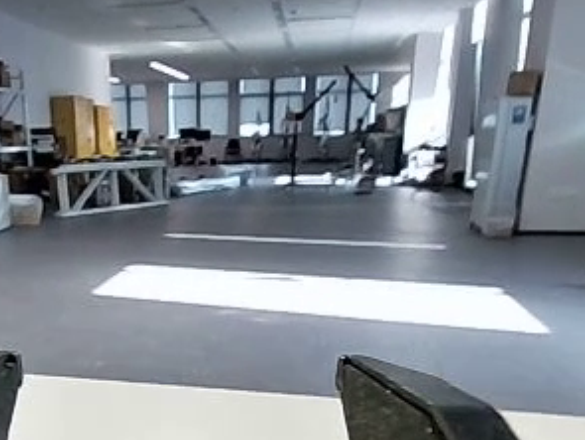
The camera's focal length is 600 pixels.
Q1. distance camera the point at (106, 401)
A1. Somewhere near 0.479 m.

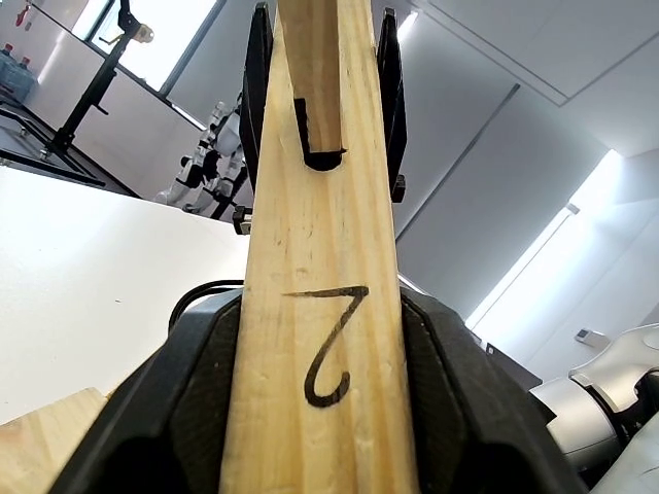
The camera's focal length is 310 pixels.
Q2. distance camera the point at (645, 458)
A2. Somewhere near 0.197 m.

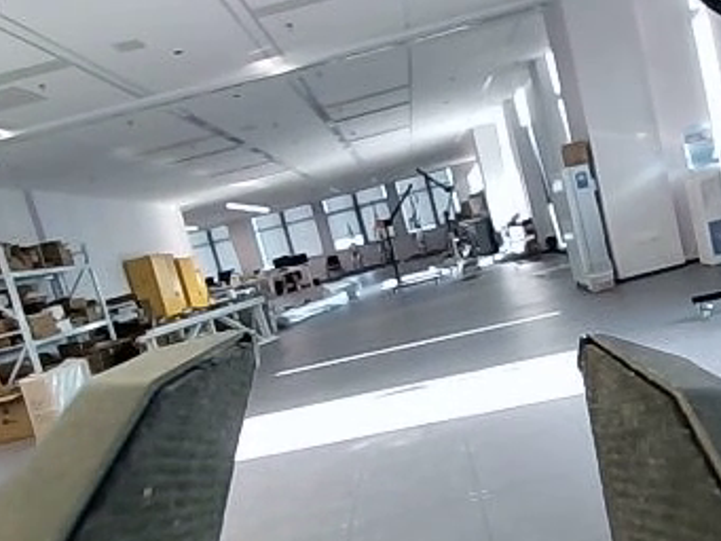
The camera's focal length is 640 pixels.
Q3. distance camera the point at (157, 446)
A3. Somewhere near 0.072 m.

